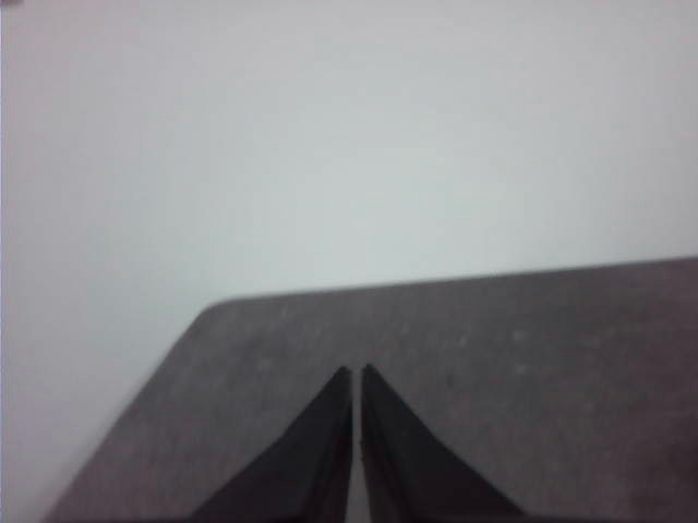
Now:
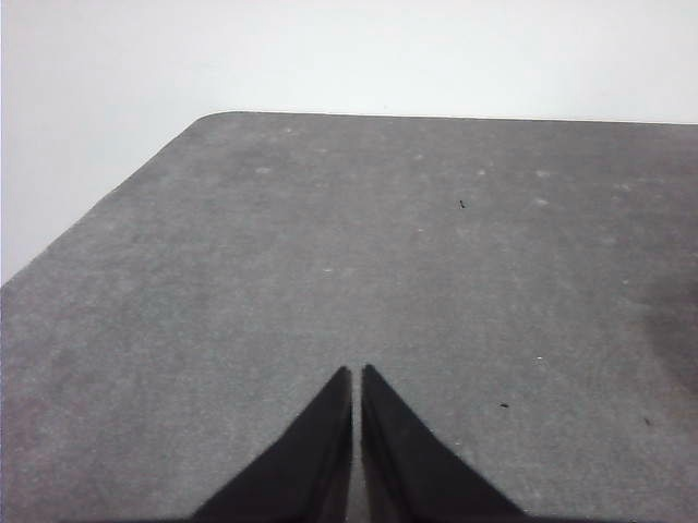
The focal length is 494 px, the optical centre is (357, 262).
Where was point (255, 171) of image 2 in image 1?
[257, 366]
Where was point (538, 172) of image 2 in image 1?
[514, 334]
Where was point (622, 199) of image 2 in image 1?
[593, 356]
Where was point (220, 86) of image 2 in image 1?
[220, 280]
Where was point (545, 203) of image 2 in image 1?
[525, 369]
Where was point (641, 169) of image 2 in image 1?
[607, 318]
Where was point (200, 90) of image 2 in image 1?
[201, 286]
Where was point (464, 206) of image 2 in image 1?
[451, 382]
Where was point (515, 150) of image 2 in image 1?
[491, 311]
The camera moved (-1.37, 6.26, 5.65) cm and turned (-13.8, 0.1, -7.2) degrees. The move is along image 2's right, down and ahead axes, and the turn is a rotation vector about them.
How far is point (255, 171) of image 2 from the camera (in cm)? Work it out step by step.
In image 1: (257, 366)
Lens distortion: small
Corrected for the turn = (257, 366) rotated by (13.8, -0.1, 7.2) degrees = (253, 233)
Shift in y = 233 - 171 = 62 px
Pixels from centre = 233 - 262 = -29 px
Depth = (focal length · move down - pixels from centre · move ahead) / shift = (494 · 6.26 - (-29) · 5.65) / 62 = (3092.44 - (-163.85)) / 62 = 3256.29 / 62 = 52.5 cm
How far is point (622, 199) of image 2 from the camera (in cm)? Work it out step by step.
In image 1: (593, 356)
Lens distortion: small
Corrected for the turn = (593, 356) rotated by (13.8, -0.1, 7.2) degrees = (581, 264)
Shift in y = 264 - 199 = 65 px
Pixels from centre = 264 - 262 = 2 px
Depth = (focal length · move down - pixels from centre · move ahead) / shift = (494 · 6.26 - 2 · 5.65) / 65 = (3092.44 - 11.3) / 65 = 3081.14 / 65 = 47.4 cm
